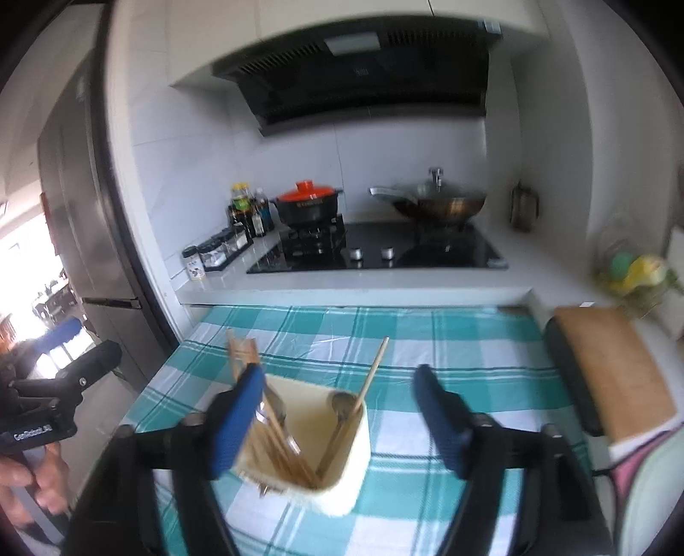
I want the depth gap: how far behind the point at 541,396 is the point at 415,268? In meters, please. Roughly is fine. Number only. 0.32
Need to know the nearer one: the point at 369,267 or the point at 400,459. point at 400,459
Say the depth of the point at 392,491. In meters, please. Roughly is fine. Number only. 0.26
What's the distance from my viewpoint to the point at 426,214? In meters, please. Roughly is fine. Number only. 0.65
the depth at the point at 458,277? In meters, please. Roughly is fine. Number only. 0.58
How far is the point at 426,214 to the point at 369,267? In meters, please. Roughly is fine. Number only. 0.21
